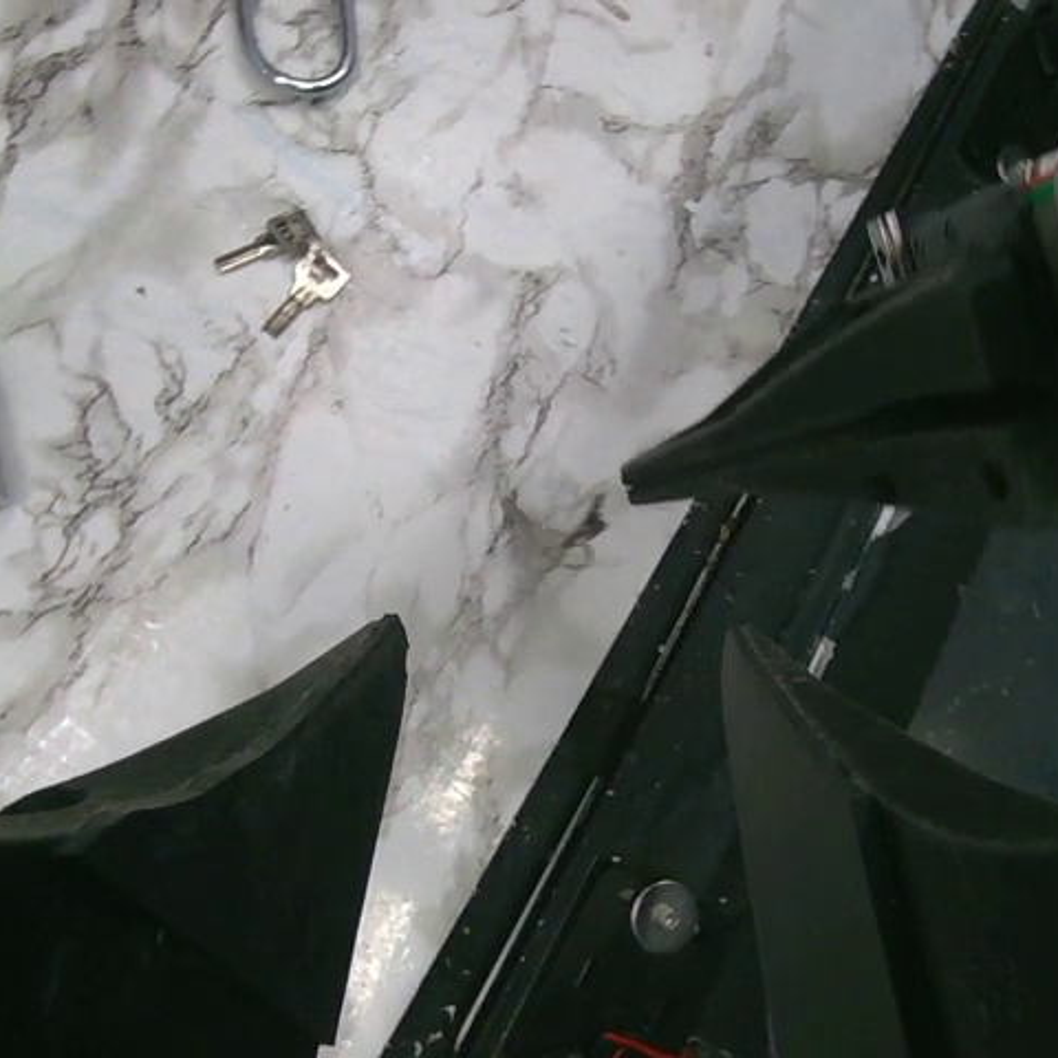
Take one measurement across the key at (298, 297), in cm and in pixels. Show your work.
Physical size ~ 4.0 cm
Opposite edges: (265, 331), (335, 261)
Size in pixels = sqrt((335 - 265)**2 + (331 - 261)**2) = 99 px
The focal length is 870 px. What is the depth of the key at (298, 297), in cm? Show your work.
Distance = focal length * physical size / size in pixels = 870 * 4.0 / 99 = 35.2 cm
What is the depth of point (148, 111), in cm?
33.3
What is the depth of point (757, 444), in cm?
21.3
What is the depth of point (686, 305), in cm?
40.3
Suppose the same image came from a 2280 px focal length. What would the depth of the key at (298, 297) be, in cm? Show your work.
Distance = focal length * physical size / size in pixels = 2280 * 4.0 / 99 = 92.1 cm
